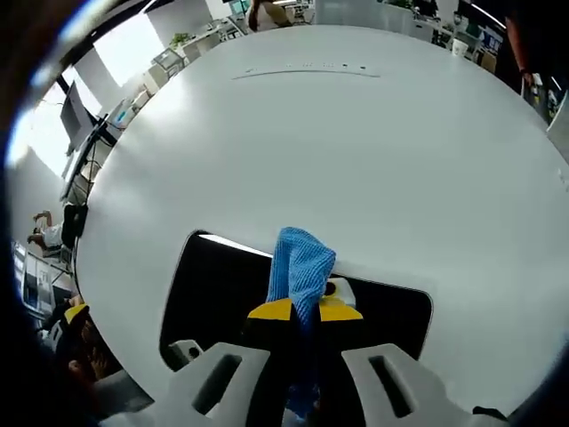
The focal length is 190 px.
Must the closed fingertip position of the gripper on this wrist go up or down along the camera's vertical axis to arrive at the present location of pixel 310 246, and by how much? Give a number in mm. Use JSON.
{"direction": "up", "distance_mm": 36}

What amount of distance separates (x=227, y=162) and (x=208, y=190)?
40mm

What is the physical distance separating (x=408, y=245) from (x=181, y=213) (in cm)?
23.2

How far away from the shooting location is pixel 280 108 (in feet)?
0.751

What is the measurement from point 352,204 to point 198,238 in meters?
0.148

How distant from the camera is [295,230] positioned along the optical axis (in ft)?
0.440

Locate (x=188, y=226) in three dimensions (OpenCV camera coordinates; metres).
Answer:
(-0.113, 0.011, 0.177)

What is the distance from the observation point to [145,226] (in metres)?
0.191

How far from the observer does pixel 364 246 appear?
14.3 centimetres

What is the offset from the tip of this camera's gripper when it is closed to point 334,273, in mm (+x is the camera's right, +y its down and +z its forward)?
(19, -11, 10)

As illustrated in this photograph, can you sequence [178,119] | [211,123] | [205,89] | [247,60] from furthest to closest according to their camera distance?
[247,60], [205,89], [178,119], [211,123]

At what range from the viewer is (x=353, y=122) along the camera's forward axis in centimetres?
19.8

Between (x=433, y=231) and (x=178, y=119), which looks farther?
(x=178, y=119)

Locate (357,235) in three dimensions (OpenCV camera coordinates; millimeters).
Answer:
(52, 15, 147)

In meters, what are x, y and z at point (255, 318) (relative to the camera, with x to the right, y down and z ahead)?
(-0.019, 0.048, 0.078)

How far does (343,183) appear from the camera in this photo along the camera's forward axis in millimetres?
168

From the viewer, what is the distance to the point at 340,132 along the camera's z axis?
0.194m

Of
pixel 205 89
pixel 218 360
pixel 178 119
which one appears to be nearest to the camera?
pixel 218 360

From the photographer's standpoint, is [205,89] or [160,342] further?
[205,89]

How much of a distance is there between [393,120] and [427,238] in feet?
0.506

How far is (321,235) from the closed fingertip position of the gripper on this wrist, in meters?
0.048

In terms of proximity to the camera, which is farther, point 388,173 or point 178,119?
point 178,119

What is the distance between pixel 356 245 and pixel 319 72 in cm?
31.0

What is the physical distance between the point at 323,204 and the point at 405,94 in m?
0.247

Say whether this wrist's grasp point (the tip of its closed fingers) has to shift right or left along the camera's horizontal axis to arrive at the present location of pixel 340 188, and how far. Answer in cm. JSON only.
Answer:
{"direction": "right", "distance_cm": 3.0}

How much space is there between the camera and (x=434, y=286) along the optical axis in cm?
11.8

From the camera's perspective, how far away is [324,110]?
214mm
